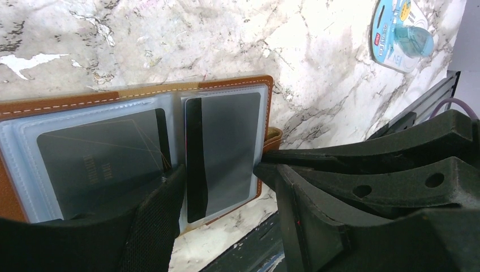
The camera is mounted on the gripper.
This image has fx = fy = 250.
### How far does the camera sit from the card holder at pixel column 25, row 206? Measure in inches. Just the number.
3.8

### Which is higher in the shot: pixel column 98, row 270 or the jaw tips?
the jaw tips

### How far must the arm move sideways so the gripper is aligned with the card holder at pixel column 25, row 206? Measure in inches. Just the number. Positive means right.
-3.1

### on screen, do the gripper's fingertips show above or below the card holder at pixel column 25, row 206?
above

